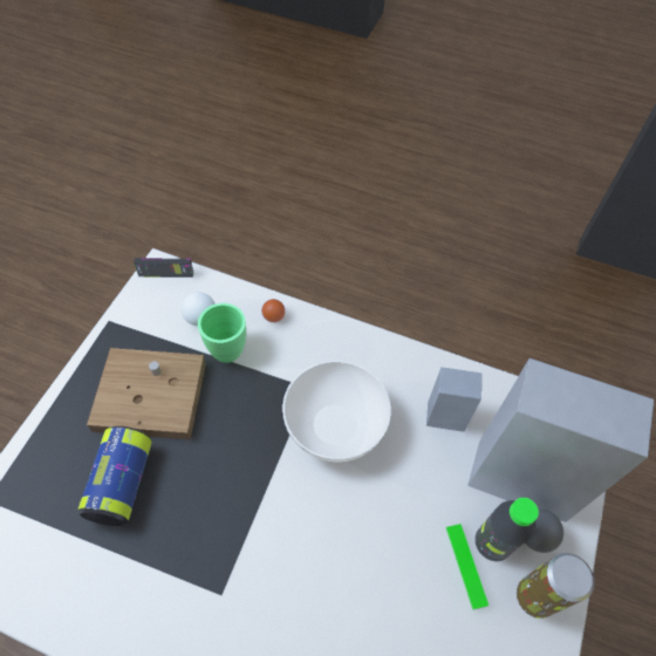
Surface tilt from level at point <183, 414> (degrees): 1
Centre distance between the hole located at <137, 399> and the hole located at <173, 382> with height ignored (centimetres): 6
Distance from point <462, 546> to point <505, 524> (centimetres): 12
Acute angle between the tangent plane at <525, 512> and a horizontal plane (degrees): 0
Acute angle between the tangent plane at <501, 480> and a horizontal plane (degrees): 90
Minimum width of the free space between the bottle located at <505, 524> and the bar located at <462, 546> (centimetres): 1
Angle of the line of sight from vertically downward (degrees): 33
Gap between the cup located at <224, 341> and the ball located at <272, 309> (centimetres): 5
